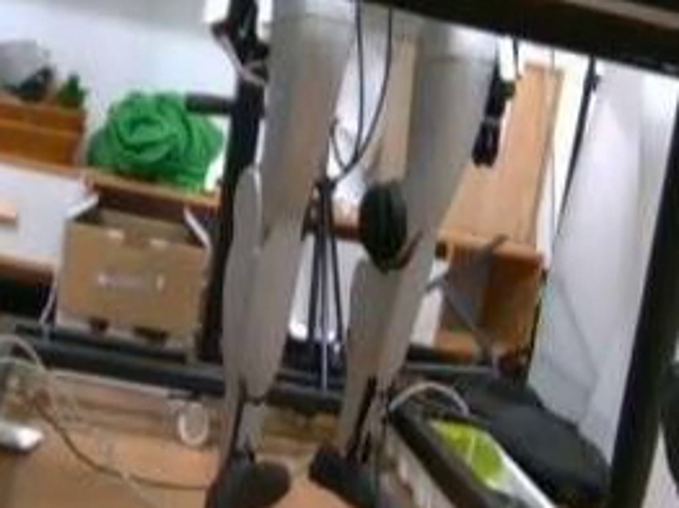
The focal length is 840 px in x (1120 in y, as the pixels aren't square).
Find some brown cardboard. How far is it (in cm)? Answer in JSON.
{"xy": [133, 273], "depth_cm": 216.2}
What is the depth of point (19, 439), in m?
1.797
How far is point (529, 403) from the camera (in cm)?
237.9
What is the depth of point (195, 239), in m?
2.229
